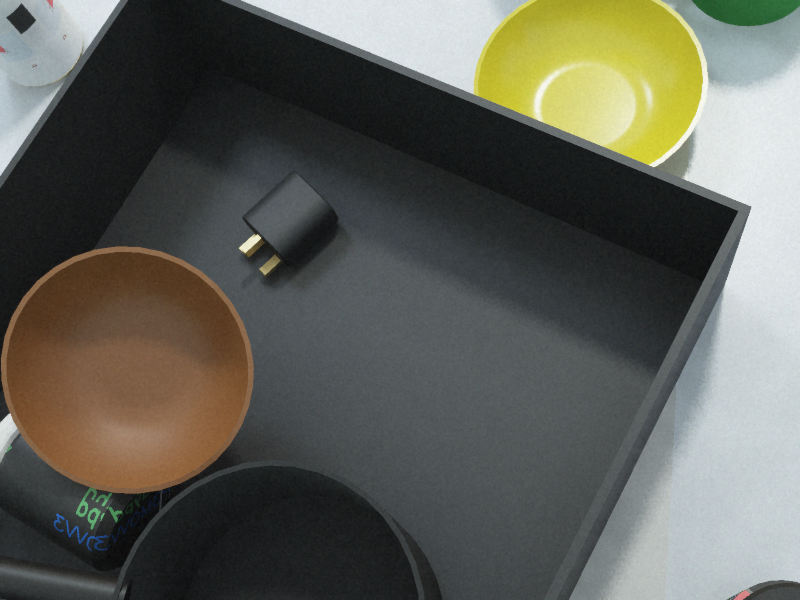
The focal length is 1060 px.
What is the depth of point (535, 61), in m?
0.720
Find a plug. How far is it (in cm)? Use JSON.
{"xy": [288, 221], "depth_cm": 68.6}
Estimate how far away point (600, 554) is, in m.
0.617
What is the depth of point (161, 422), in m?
0.632
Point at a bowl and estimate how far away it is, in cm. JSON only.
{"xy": [127, 370], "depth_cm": 63.0}
